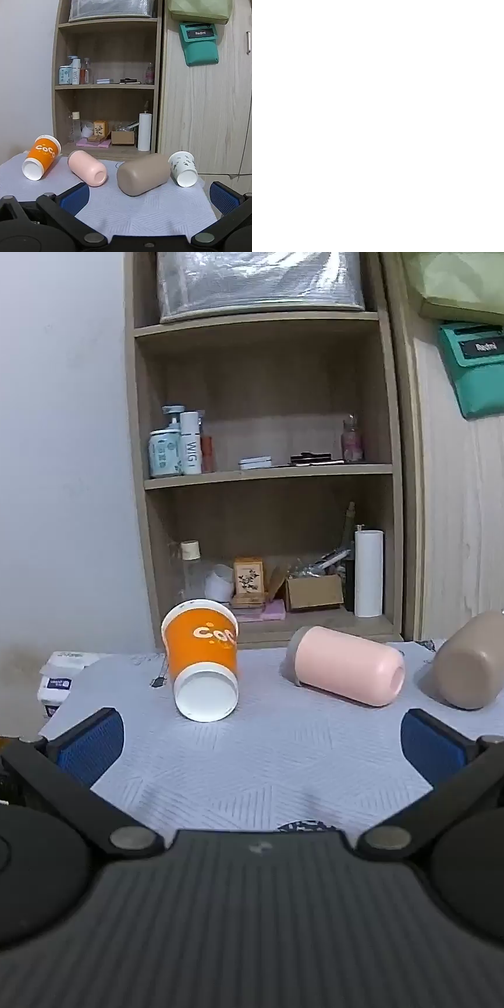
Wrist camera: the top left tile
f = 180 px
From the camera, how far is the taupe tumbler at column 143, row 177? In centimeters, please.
35.8
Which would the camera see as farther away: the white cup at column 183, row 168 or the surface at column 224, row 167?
surface at column 224, row 167
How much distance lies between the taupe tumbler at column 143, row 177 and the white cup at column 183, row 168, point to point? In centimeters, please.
10.5
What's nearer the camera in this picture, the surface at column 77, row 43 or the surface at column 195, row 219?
surface at column 195, row 219
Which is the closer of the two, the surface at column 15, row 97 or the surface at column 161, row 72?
surface at column 161, row 72
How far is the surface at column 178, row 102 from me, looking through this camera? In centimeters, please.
68.6
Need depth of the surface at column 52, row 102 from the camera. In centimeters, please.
81.8
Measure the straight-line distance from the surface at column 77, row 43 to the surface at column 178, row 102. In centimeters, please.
68.6
